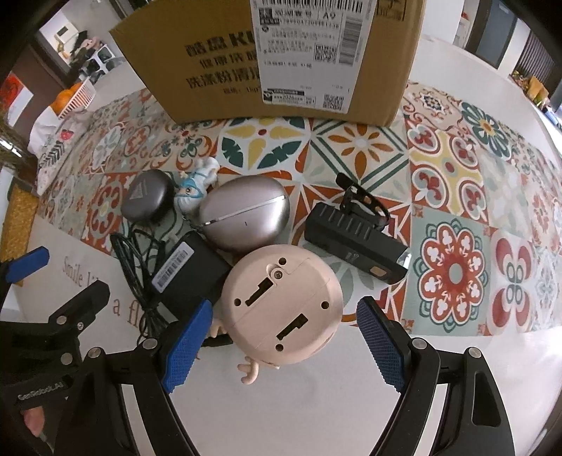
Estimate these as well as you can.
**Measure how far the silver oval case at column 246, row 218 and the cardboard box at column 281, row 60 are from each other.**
12.2 cm

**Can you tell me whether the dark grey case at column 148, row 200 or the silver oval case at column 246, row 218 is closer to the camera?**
The silver oval case

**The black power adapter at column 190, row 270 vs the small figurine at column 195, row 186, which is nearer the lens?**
The black power adapter

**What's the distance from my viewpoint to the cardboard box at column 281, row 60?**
11.8 cm

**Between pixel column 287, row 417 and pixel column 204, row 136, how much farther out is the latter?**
7.3 cm

